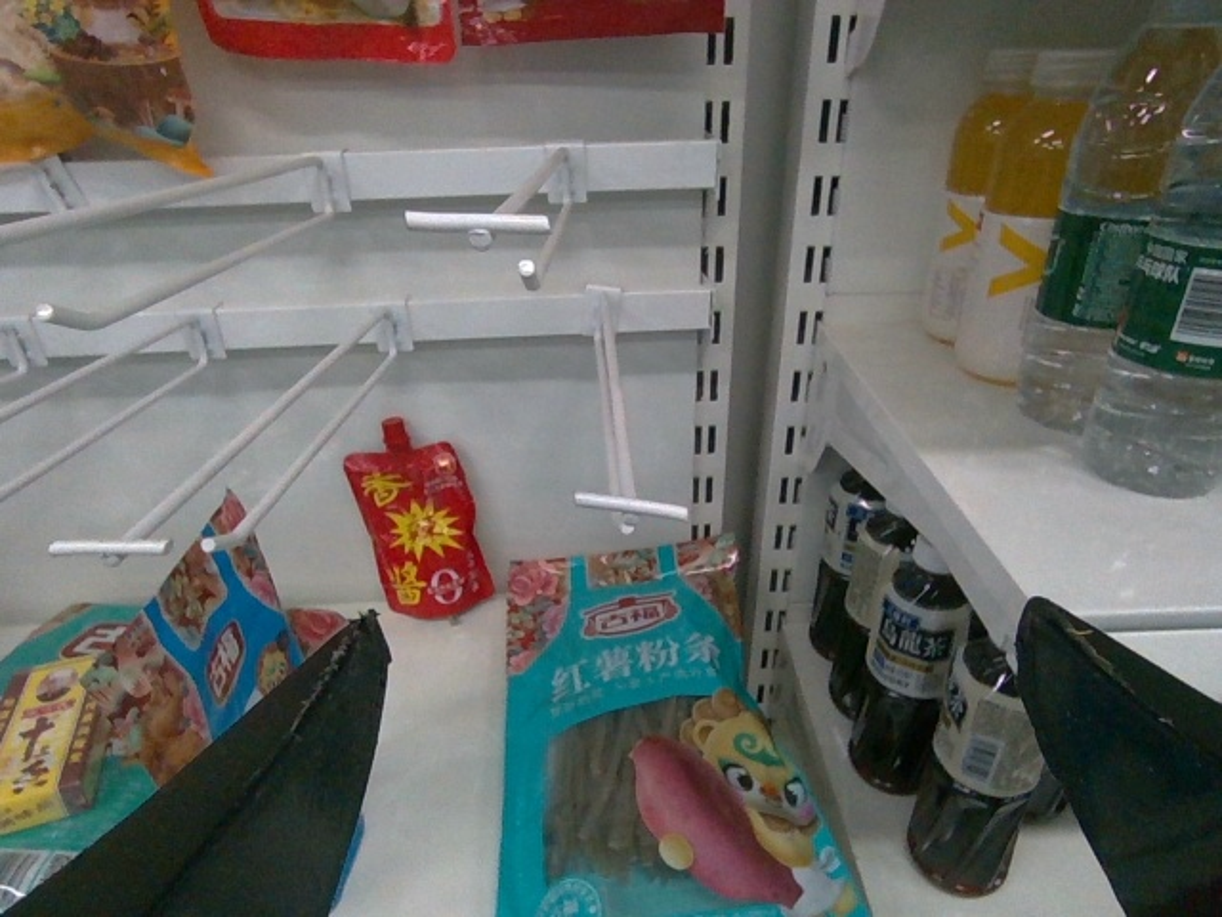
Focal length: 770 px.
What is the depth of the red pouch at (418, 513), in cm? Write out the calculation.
Physical size ~ 17.8 cm
Edge pixels: (388, 418), (452, 617)
Apparent size = sqrt((452 - 388)**2 + (617 - 418)**2) = 209 px
Depth = focal length * physical size / apparent size = 770 * 17.8 / 209 = 65.6 cm
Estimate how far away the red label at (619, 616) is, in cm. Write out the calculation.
Physical size ~ 7.3 cm
Edge pixels: (585, 624), (676, 605)
Apparent size = sqrt((676 - 585)**2 + (624 - 605)**2) = 93 px
Depth = focal length * physical size / apparent size = 770 * 7.3 / 93 = 60.4 cm
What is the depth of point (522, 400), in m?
0.597
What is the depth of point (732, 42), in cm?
49.5
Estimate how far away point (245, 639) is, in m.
0.406
